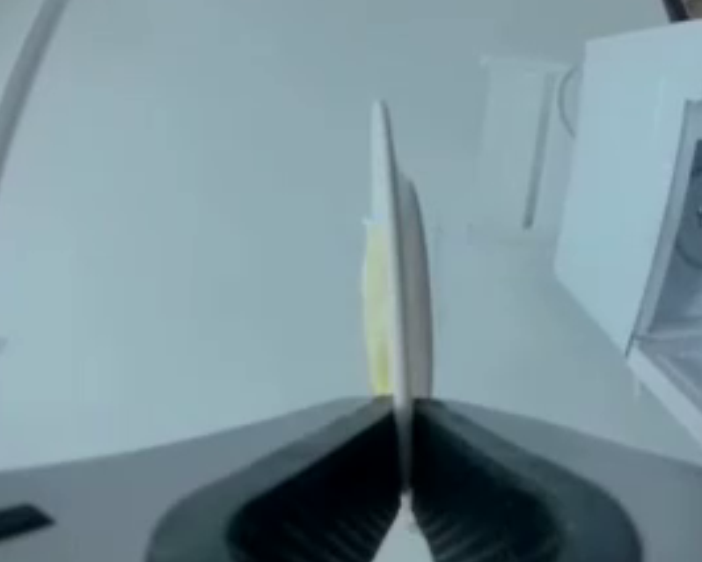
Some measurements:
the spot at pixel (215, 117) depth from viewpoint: 91.4 cm
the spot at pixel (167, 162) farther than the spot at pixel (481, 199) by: 16.4 cm
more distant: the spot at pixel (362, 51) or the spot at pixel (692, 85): The spot at pixel (362, 51)
